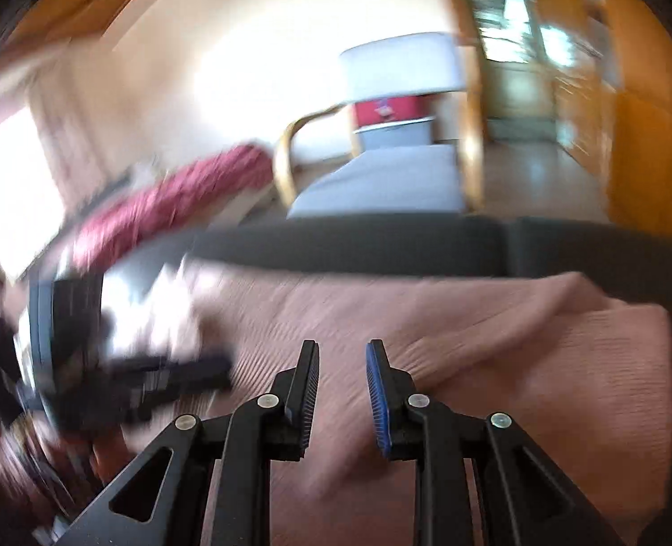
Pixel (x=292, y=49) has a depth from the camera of 180 cm.
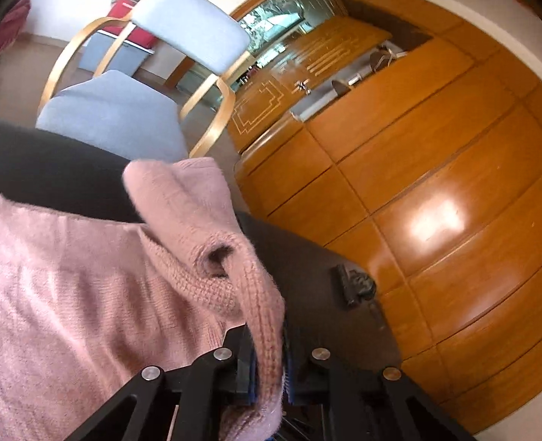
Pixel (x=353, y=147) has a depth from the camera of 137 cm.
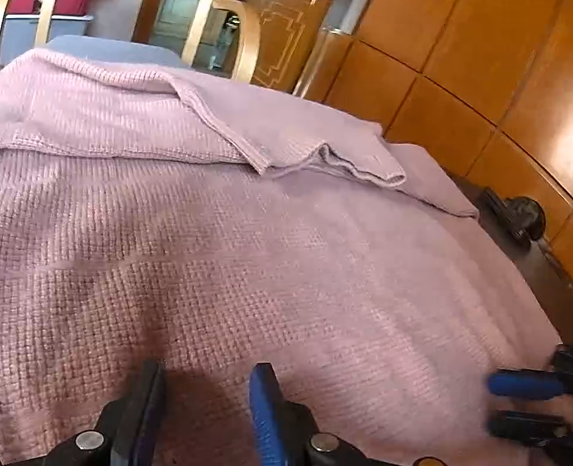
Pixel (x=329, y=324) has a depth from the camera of 17 cm.
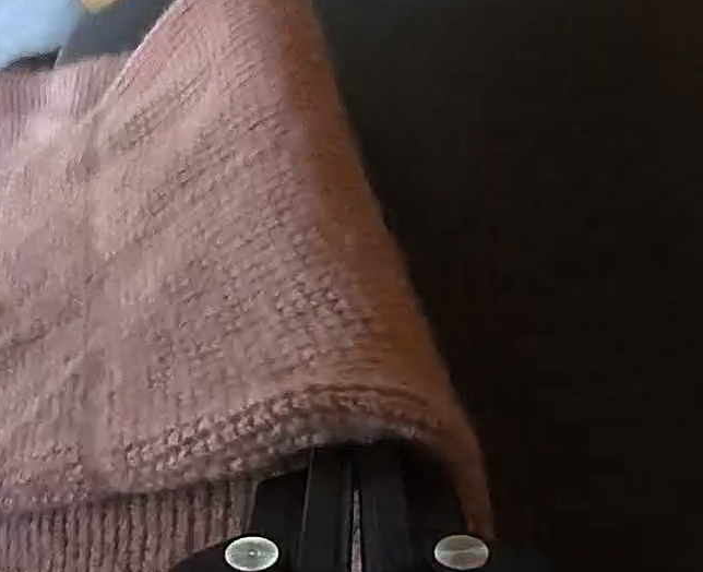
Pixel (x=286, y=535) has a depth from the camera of 9 cm.
